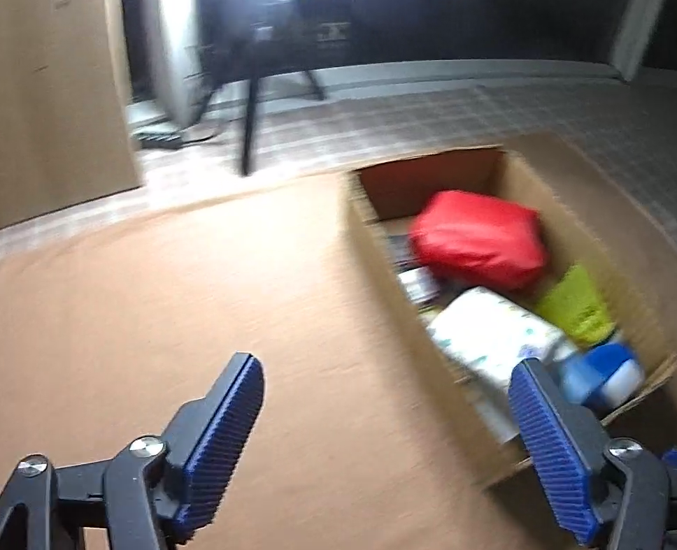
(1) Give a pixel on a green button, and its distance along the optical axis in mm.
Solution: I can't tell, because I don't see any green button.
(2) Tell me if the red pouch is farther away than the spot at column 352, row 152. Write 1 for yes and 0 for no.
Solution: 0
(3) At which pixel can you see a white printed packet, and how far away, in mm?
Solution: column 490, row 335, 255 mm
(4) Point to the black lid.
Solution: The camera can't see the black lid from here.
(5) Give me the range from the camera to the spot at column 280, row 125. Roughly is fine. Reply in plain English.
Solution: It's 507 mm away.
